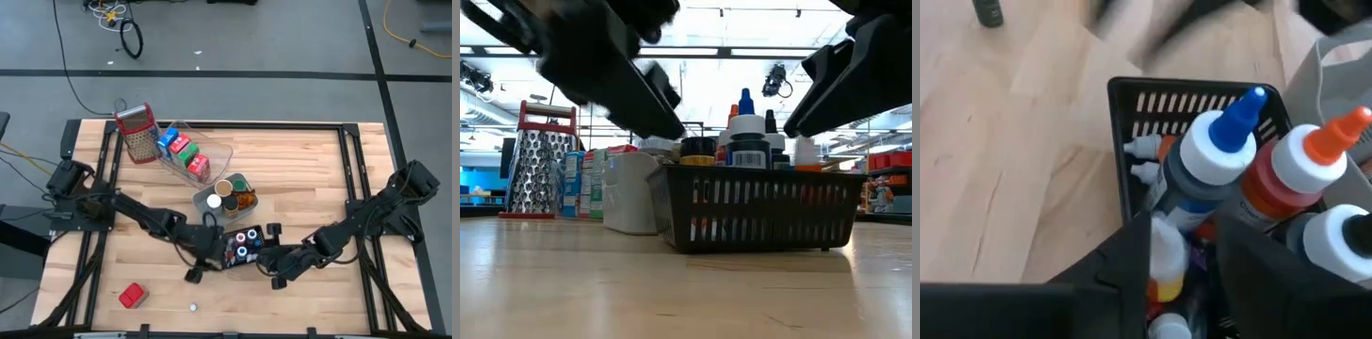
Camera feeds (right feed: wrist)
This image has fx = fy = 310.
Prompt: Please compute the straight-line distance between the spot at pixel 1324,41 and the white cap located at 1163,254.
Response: 0.175 meters

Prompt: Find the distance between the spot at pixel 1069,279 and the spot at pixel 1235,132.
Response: 0.073 meters

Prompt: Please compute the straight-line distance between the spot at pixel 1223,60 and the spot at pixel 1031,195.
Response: 0.209 meters

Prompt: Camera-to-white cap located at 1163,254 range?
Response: 0.130 meters

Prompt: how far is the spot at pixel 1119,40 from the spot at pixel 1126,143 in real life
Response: 0.116 meters

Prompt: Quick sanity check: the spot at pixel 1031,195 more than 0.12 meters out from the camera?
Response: Yep

